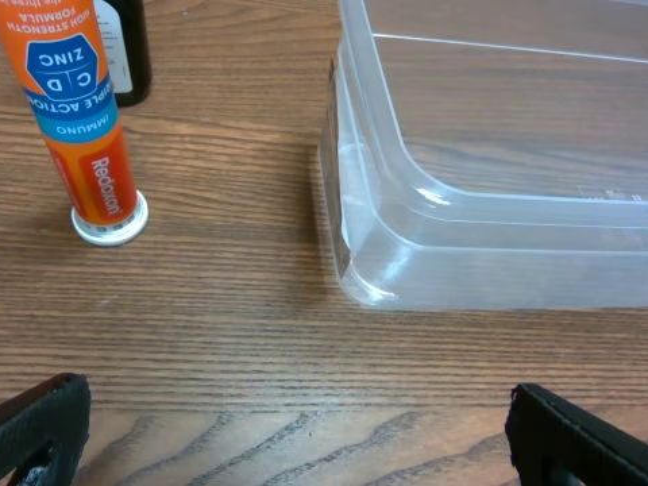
Operator: up or down in the cam view to aim at the orange tube
Robot: up
Operator: How far off is the dark bottle from the hand's fingertips?
Robot: 0.207 m
Operator: The gripper needs to line up with the orange tube; what side-to-side move does that take?
Robot: left by 0.067 m
Operator: Let me know the depth of the orange tube.
Robot: 0.118 m
